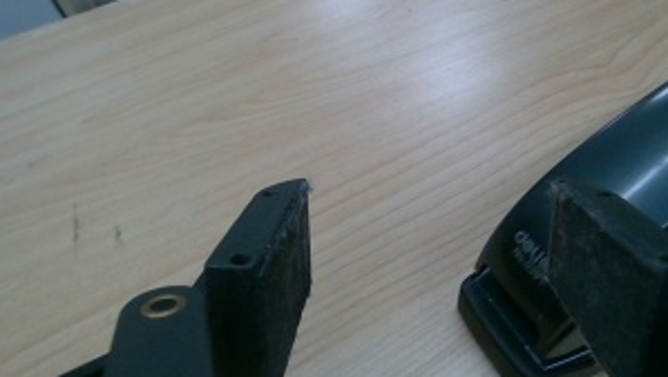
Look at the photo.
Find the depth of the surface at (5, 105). Depth: 37.1 cm.
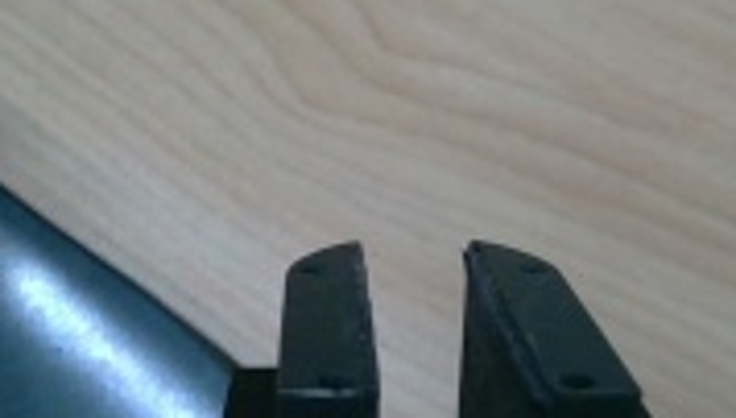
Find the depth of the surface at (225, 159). Depth: 19.5 cm.
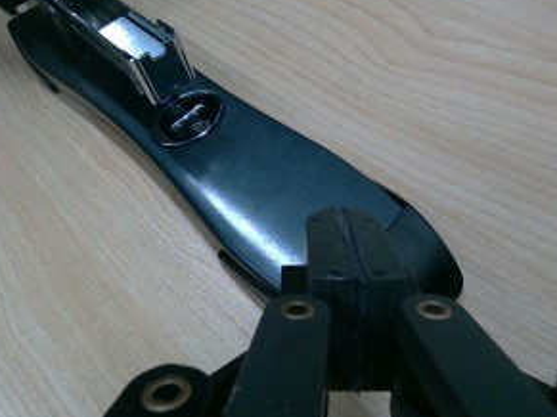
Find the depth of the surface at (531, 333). Depth: 10.9 cm.
